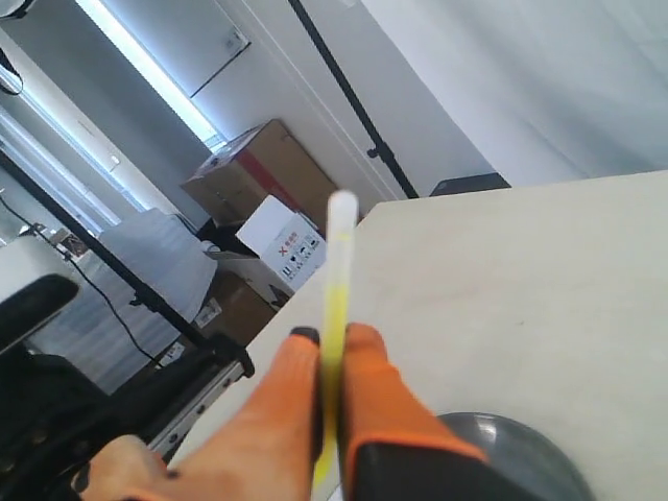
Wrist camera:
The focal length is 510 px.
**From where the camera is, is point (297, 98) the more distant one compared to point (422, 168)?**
Yes

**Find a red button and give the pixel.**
No red button in view, so I can't say.

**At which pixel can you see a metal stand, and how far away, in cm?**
(157, 303), 140 centimetres

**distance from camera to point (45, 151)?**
Looks like 323 centimetres.

